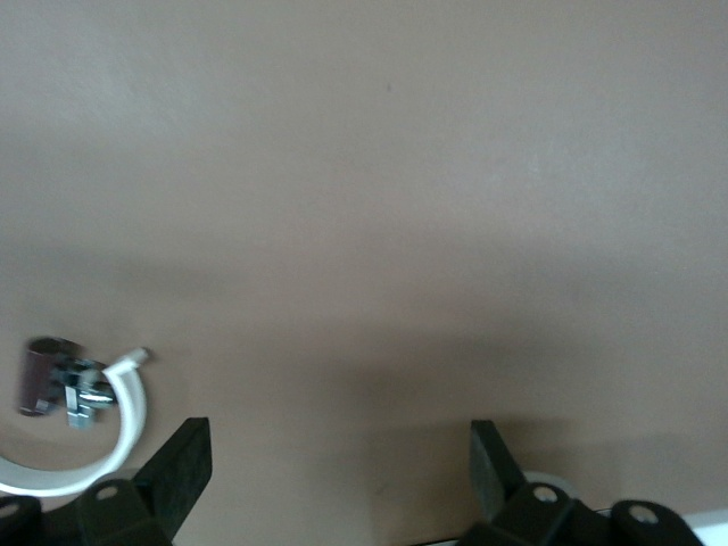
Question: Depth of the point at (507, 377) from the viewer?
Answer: 43.2 centimeters

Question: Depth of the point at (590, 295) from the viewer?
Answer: 41.9 centimeters

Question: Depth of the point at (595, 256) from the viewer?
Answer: 40.9 centimeters

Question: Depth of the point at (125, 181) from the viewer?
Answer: 34.9 centimeters

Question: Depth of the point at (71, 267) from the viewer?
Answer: 36.1 centimeters

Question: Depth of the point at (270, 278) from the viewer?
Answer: 38.1 centimeters

